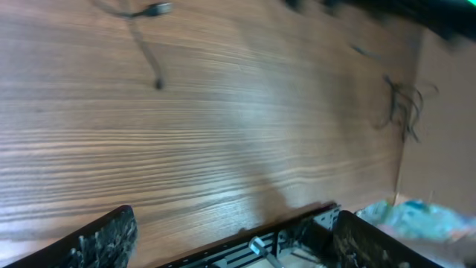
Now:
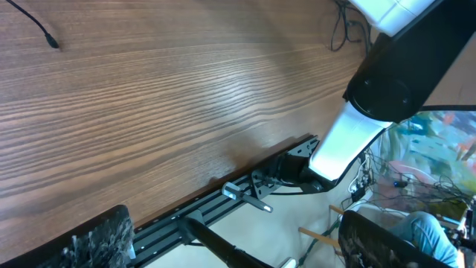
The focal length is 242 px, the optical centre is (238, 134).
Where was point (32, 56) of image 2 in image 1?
[136, 92]
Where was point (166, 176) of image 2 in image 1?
[207, 219]
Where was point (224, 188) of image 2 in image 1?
[252, 242]
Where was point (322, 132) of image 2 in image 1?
[346, 202]
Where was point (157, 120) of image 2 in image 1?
[215, 167]
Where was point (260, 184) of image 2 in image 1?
[285, 247]
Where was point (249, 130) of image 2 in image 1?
[286, 189]
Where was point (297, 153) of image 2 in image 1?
[321, 221]
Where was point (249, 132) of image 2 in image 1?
[285, 191]
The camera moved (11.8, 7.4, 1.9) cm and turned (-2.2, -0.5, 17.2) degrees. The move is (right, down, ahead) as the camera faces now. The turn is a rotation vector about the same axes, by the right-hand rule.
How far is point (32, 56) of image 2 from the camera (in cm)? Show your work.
Same point in image 1: (136, 92)
Lens distortion: small
Corrected for the turn = (136, 92) rotated by (2.2, 0.5, -17.2) degrees = (129, 115)
Parallax in x = 129 - 32 = 97 px
Pixels from centre = 129 - 238 = -109 px
Depth = (focal length * move right - pixels from centre * move ahead) / parallax = (242 * 11.8 - (-109) * 1.9) / 97 = (2855.6 - (-207.1)) / 97 = 3062.7 / 97 = 31.6 cm
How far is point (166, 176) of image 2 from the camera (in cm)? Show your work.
Same point in image 1: (207, 219)
Lens distortion: small
Corrected for the turn = (207, 219) rotated by (2.2, 0.5, -17.2) degrees = (234, 214)
Parallax in x = 234 - 166 = 68 px
Pixels from centre = 234 - 238 = -4 px
Depth = (focal length * move right - pixels from centre * move ahead) / parallax = (242 * 11.8 - (-4) * 1.9) / 68 = (2855.6 - (-7.6)) / 68 = 2863.2 / 68 = 42.1 cm
